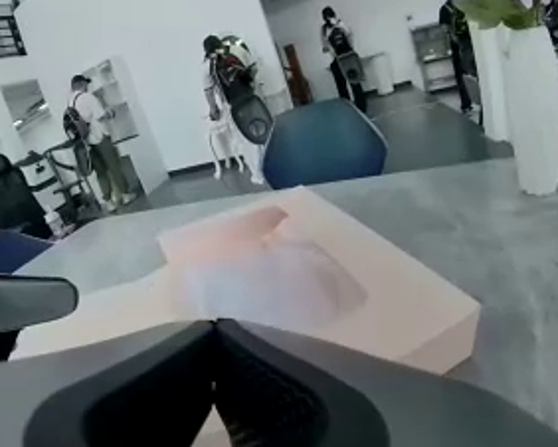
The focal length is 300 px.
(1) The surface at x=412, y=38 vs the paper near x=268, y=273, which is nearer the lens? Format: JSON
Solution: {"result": "paper near x=268, y=273"}
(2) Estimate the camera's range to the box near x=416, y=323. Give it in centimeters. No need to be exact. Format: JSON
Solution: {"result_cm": 20}
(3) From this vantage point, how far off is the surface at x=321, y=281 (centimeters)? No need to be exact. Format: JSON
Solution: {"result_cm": 32}
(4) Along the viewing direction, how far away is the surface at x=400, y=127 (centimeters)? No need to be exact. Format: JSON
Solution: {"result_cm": 324}
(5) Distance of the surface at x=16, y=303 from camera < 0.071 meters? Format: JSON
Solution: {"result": false}
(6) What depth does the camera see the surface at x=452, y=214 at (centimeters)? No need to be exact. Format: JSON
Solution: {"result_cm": 39}
